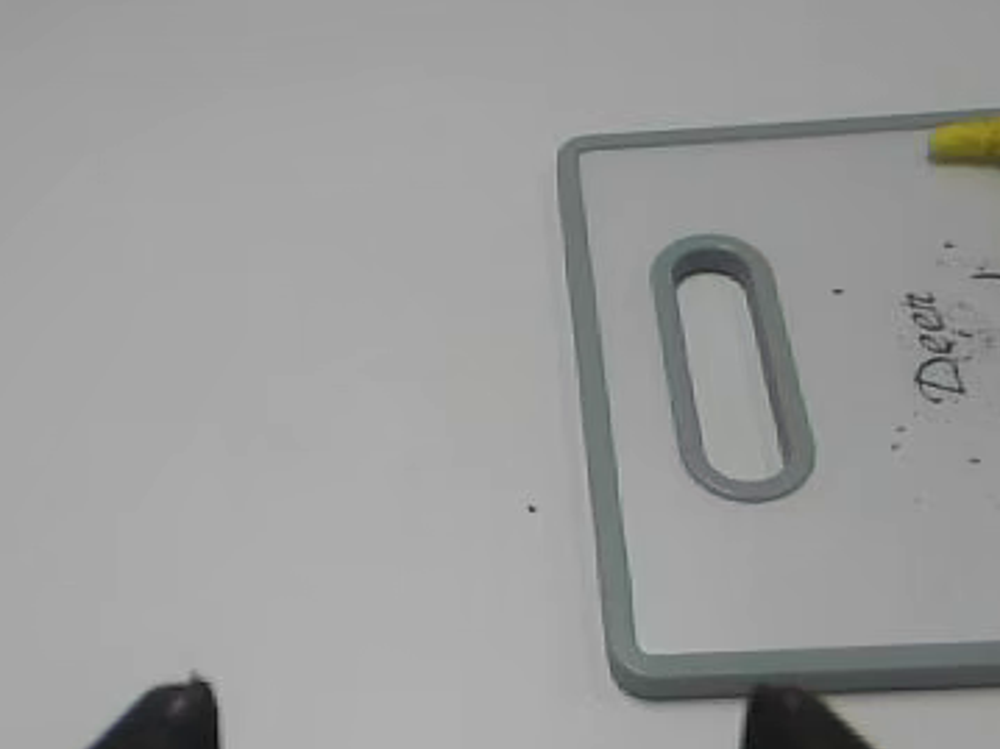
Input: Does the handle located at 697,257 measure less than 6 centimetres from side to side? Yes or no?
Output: yes
